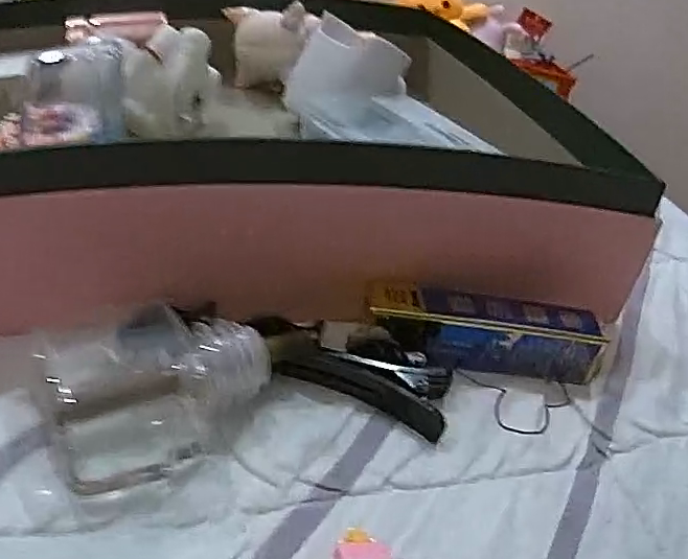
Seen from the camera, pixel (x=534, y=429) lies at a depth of 18.1 cm.
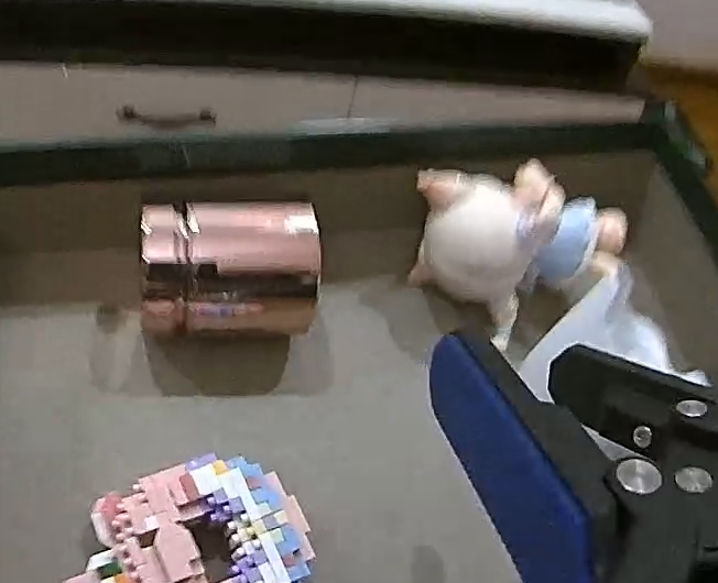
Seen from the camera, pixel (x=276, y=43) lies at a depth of 98.2 cm.
